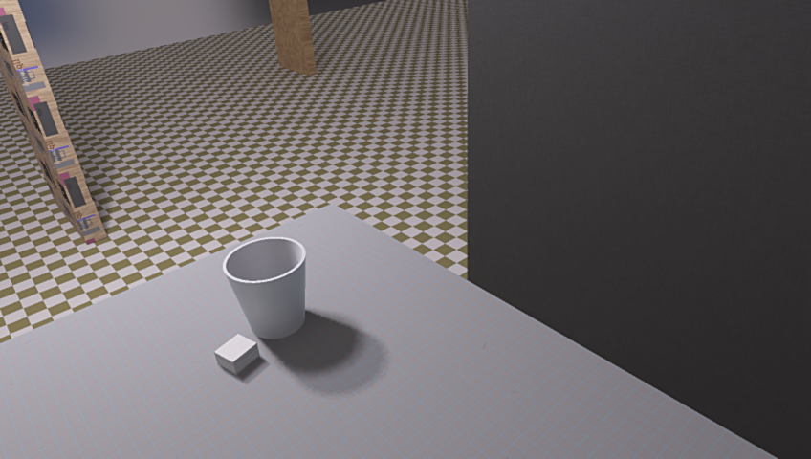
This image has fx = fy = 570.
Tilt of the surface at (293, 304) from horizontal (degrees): 81 degrees
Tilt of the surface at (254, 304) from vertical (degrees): 9 degrees
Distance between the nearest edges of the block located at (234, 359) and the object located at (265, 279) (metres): 0.017 metres
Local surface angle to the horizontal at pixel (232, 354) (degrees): 1 degree
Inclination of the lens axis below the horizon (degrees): 31 degrees
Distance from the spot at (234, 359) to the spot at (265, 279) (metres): 0.107 metres
